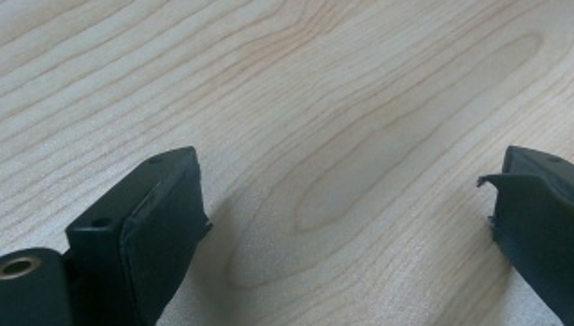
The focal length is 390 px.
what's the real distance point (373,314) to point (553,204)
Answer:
47 mm
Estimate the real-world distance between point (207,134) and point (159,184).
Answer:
42 mm
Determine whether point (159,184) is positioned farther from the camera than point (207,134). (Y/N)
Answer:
N
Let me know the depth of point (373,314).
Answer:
92 mm
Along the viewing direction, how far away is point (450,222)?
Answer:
100 mm
